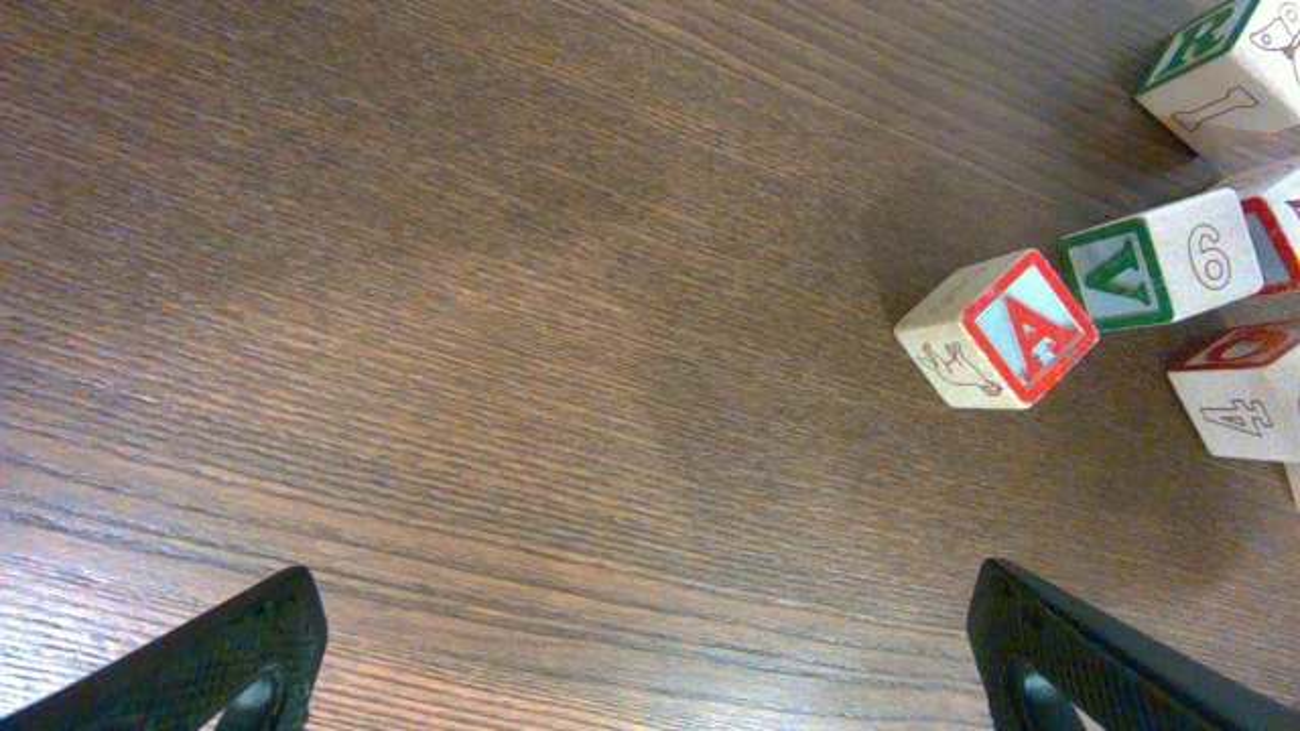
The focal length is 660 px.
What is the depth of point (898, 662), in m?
0.184
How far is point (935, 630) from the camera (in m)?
0.187
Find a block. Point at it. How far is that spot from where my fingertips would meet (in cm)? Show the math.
Where the fingertips would meet: pixel (645, 600), depth ~ 9.5 cm
Block: pixel (996, 336), depth ~ 16.1 cm
Forward = object depth - fingertip depth = 16.1 - 9.5 = 6.6 cm
Right of the fingertips ~ 8.5 cm
Down from the fingertips ~ -4.1 cm
Distance = sqrt(forward**2 + right**2 + down**2) = sqrt(6.6**2 + 8.5**2 + (-4.1)**2) = 11.5 cm
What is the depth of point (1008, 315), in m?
0.162
